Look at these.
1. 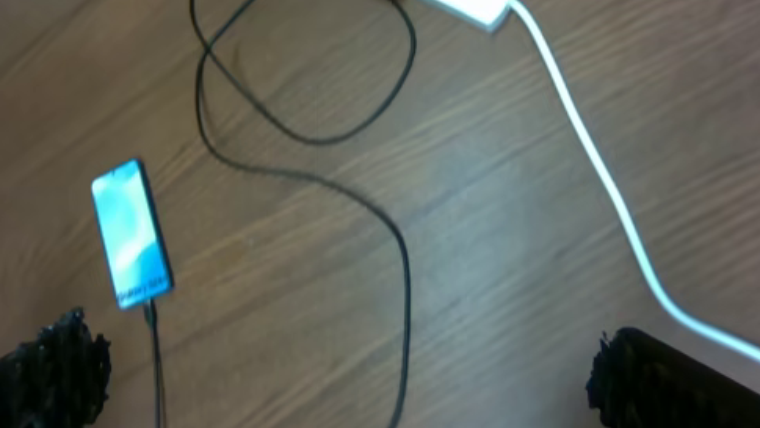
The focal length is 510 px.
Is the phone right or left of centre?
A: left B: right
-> A
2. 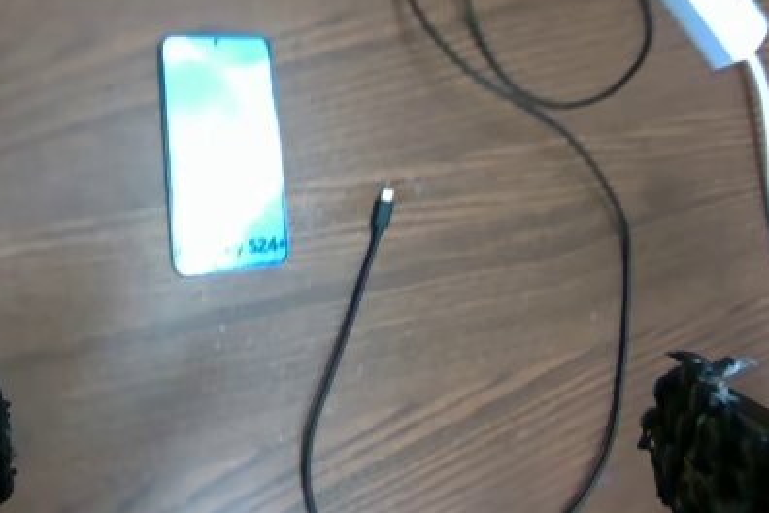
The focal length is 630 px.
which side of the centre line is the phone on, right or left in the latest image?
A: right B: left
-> B
